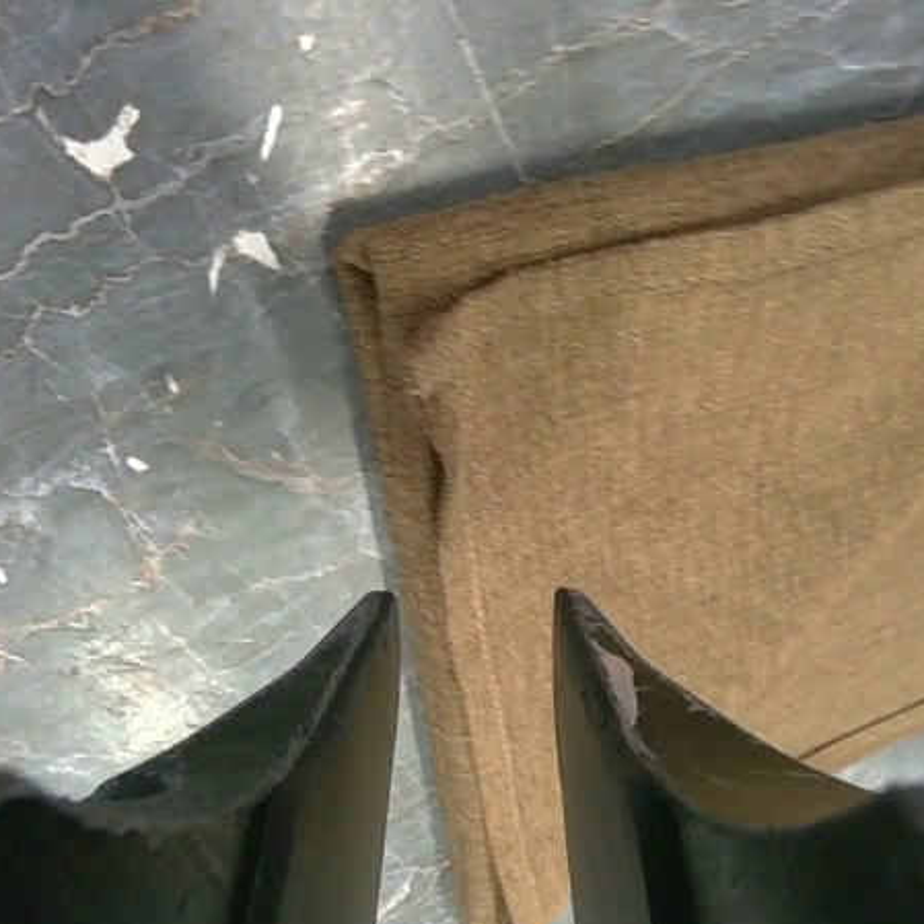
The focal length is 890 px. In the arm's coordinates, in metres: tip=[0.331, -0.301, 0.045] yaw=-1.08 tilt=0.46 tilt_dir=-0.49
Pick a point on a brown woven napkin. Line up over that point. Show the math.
Brown woven napkin: pixel (774, 379)
Where the gripper would land: (423, 527)
Error right in the image ≈ 0.080 m
Error up in the image ≈ 0.013 m
Image right, in the arm's axes = (cos(yaw), sin(yaw)) = (cos(-1.08), sin(-1.08)) = (0.471, -0.882)
Image up, in the arm's axes = (-sin(yaw), cos(yaw)) = (0.882, 0.471)
Move = error right * image right + error up * image up = 0.080 * (0.471, -0.882) + 0.013 * (0.882, 0.471) = (0.049, -0.064) m
New position = tip + move = (0.331, -0.301) + (0.049, -0.064) = (0.380, -0.365) m
Length of the move = sqrt(0.049^2 + (-0.064)^2) = 0.081 m
Already lined up (within 0.02 m)? 0.081 >= 0.02, so no
